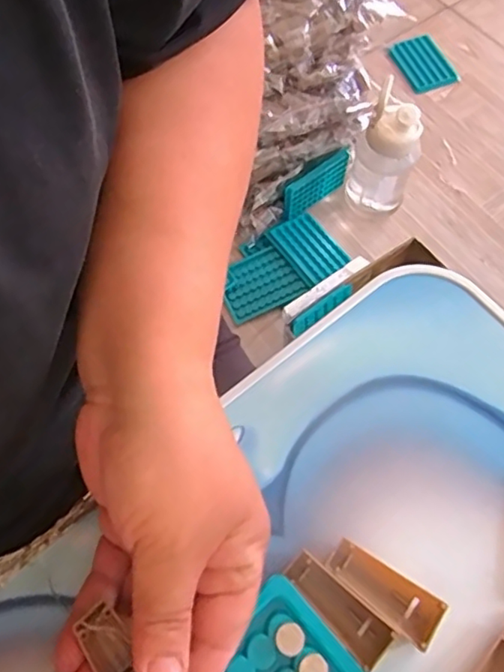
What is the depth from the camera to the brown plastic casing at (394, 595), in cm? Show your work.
Edge pixels: (329, 558), (437, 629)
Physical span parallel to the image plane ~ 5.6 cm
Span in the image = sqrt((437 - 329)**2 + (629 - 558)**2) = 129 px
Focal length ~ 580 px
Depth = focal length * physical span / span in the image = 580 * 5.6 / 129 = 25.2 cm
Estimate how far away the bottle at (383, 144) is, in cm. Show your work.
Edge pixels: (392, 80), (346, 199)
Physical span parallel to the image plane ~ 19.1 cm
Span in the image = sqrt((392 - 346)**2 + (199 - 80)**2) = 128 px
Depth = focal length * physical span / span in the image = 580 * 19.1 / 128 = 86.5 cm
